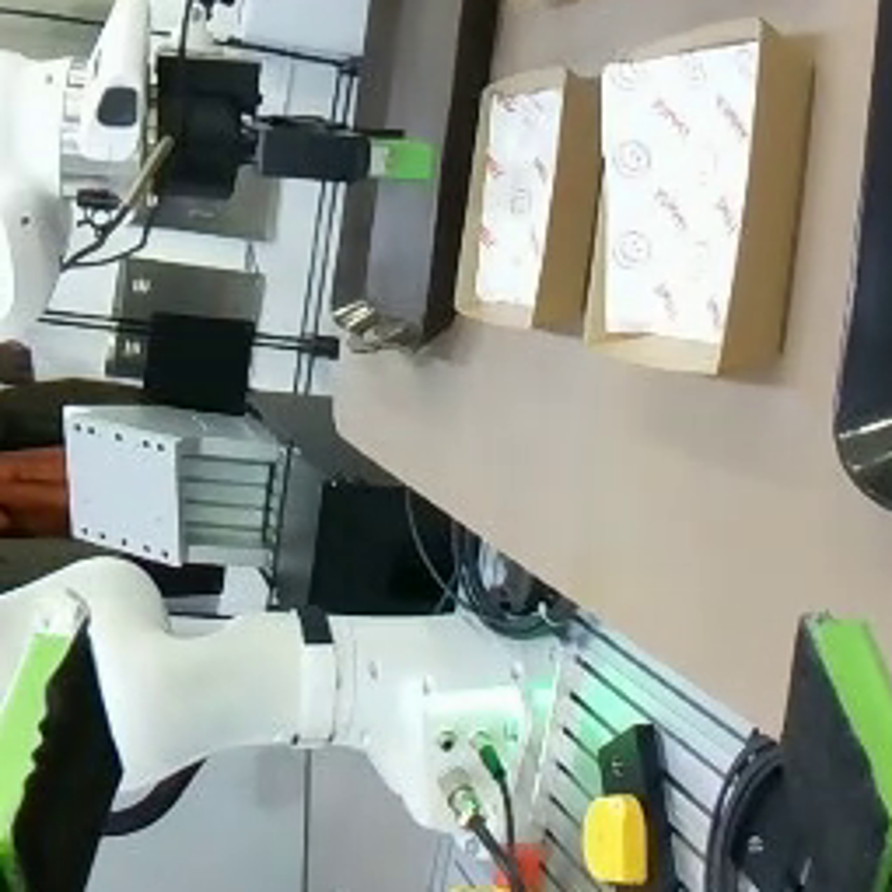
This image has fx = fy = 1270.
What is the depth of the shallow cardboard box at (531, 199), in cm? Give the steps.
Real span ≈ 14.6 cm
Edge pixels: (516, 327), (548, 70)
Span in the image = sqrt((548 - 516)^2 + (327 - 70)^2) = 259 px
Depth = focal length * real span / span in the image = 1270 * 14.6 / 259 = 71.6 cm
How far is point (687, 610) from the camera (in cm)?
54.7
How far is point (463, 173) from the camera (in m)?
0.884
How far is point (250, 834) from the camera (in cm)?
449.9
